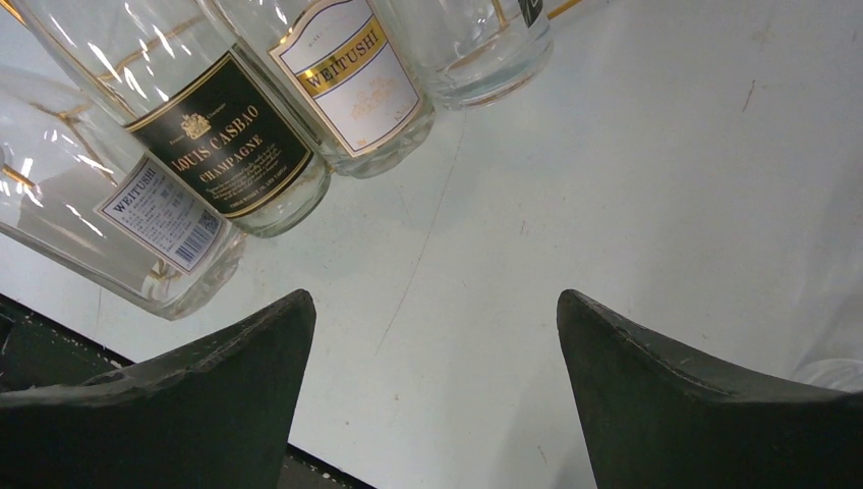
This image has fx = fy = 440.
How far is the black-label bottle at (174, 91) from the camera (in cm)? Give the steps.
Actual span ≈ 7.9 cm
Edge pixels: (134, 135), (228, 35)
Span in the image = sqrt((228 - 134)^2 + (135 - 35)^2) = 137 px
Depth = focal length * actual span / span in the image = 440 * 7.9 / 137 = 25.4 cm
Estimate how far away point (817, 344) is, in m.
0.307
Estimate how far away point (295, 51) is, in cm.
23.1
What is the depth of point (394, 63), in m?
0.261
